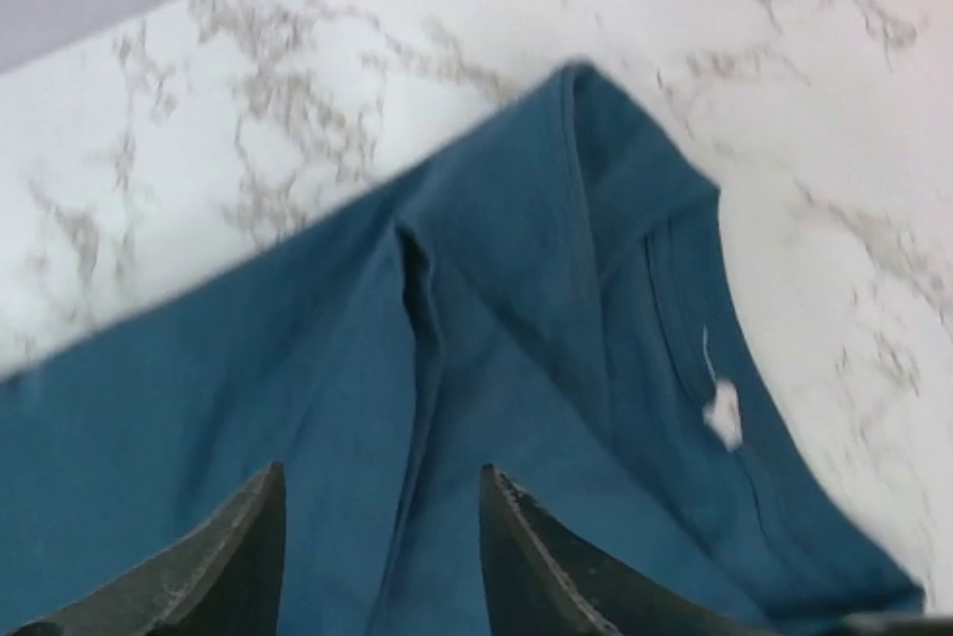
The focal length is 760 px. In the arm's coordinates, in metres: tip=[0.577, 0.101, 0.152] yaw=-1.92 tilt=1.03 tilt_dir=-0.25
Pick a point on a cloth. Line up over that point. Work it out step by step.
Cloth: at (517, 306)
Where the gripper would land: (436, 497)
Error right in the picture ~ 0.030 m
Error up in the picture ~ 0.066 m
Picture right, in the arm's axes = (cos(yaw), sin(yaw)) = (cos(-1.92), sin(-1.92)) = (-0.342, -0.940)
Picture up, in the arm's axes = (-sin(yaw), cos(yaw)) = (0.940, -0.342)
Move = error right * picture right + error up * picture up = 0.030 * (-0.342, -0.940) + 0.066 * (0.940, -0.342) = (0.052, -0.051) m
Target = tip + move = (0.577, 0.101) + (0.052, -0.051) = (0.629, 0.050) m
Length of the move = sqrt(0.052**2 + (-0.051)**2) = 0.073 m
Already lined up (within 0.02 m)? 0.073 >= 0.02, so no
